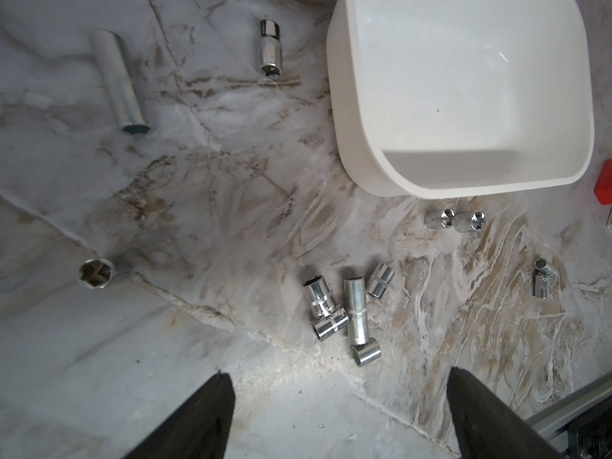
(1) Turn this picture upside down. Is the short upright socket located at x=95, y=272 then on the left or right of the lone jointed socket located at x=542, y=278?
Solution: right
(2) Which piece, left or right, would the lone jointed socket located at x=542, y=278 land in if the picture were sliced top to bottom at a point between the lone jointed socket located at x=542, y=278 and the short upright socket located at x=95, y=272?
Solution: right
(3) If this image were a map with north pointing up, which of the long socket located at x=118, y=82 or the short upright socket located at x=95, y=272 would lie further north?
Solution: the long socket
